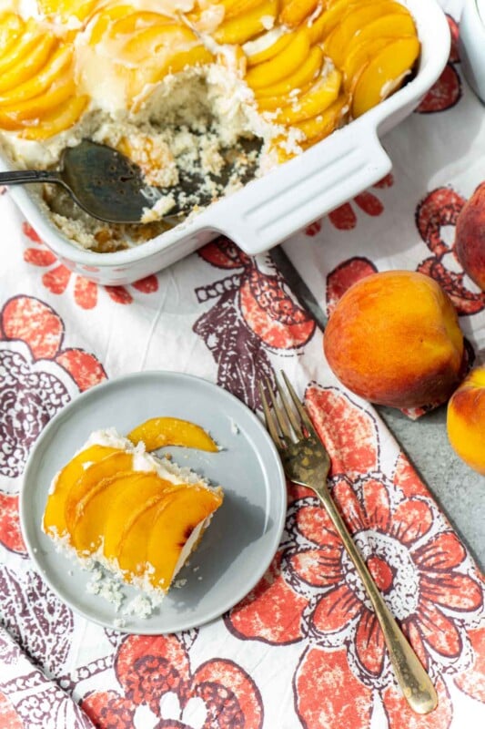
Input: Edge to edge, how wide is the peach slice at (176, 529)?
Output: 2.0cm
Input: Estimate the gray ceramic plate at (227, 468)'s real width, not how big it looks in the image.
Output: 14.6cm
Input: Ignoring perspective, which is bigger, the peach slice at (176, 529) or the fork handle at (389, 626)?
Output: the fork handle
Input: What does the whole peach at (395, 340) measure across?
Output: 7.6cm
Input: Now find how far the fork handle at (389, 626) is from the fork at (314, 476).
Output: 9.0cm
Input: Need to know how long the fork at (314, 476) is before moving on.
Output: 20.4cm
